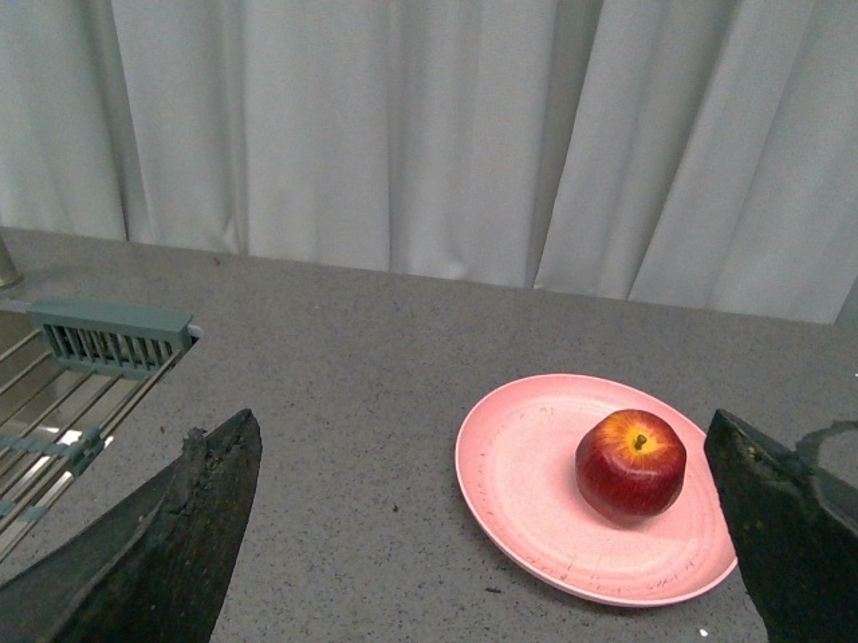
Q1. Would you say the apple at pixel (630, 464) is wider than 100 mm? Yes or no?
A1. no

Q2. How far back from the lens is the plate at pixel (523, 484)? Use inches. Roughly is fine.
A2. Around 17 in.

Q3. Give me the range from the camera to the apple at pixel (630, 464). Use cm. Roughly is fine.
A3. The apple at pixel (630, 464) sits about 38 cm away.

